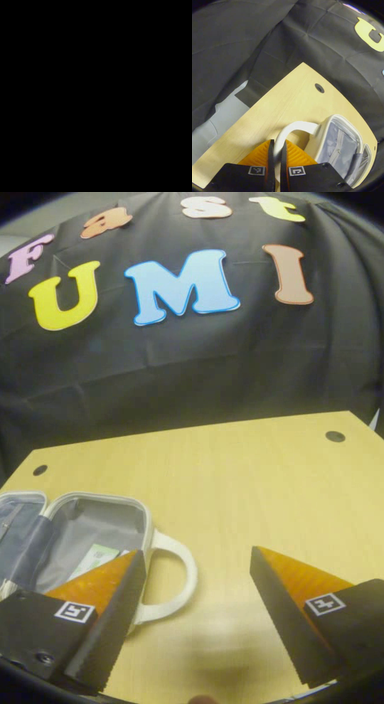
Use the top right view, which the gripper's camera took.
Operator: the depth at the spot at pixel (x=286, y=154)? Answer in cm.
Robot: Around 9.2 cm
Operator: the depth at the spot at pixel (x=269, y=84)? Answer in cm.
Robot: Around 101.1 cm
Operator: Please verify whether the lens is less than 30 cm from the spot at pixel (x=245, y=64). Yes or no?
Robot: No
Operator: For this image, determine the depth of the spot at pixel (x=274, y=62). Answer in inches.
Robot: Around 33.3 in
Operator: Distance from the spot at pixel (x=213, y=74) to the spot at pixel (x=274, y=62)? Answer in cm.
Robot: Around 56.4 cm
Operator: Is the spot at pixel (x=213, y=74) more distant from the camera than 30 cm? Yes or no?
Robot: Yes
